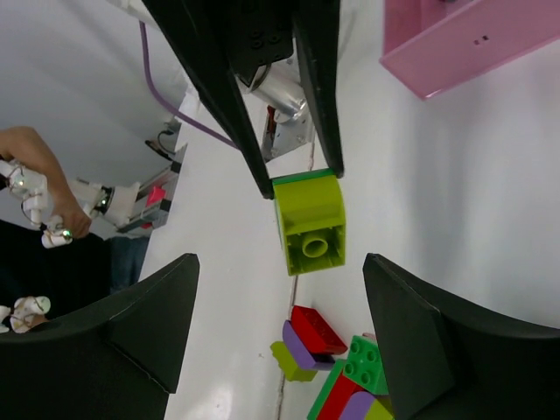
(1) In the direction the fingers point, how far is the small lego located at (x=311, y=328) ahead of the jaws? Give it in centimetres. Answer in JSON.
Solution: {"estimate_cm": 5.5}
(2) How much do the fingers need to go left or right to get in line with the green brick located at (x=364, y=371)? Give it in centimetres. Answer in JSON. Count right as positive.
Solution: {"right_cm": 5.8}
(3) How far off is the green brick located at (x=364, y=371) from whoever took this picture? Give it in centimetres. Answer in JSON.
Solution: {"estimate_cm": 24.3}
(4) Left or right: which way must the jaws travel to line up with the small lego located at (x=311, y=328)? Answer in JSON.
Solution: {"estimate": "right"}
